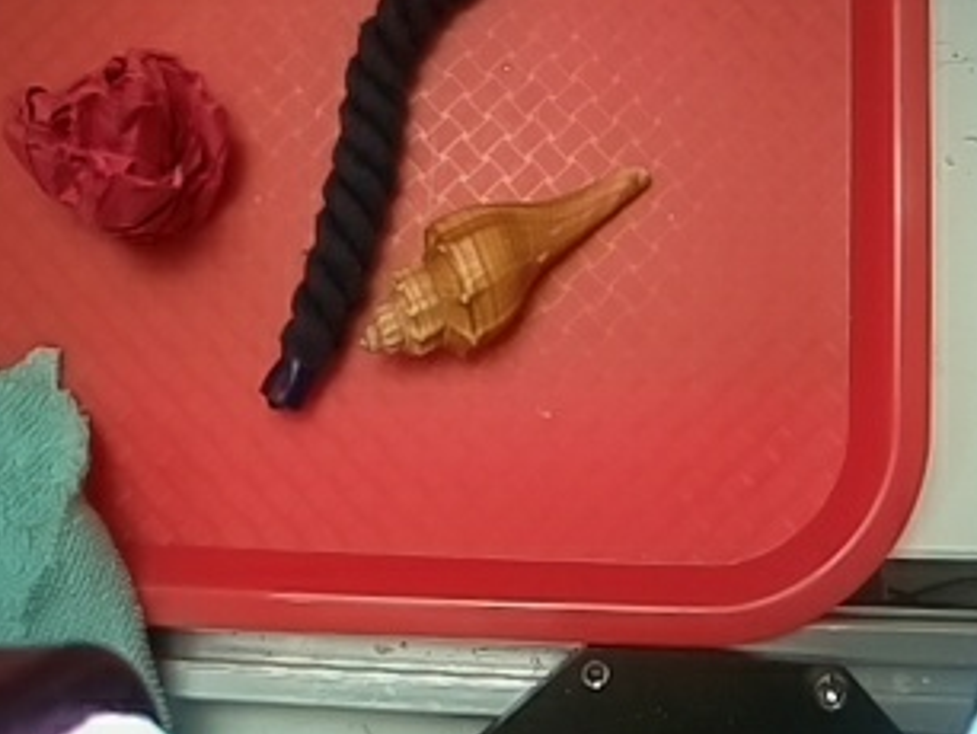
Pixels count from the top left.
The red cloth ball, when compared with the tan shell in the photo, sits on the left.
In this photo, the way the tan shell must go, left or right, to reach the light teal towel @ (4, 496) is left.
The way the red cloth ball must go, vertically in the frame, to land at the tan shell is down.
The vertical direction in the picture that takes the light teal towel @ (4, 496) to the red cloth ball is up.
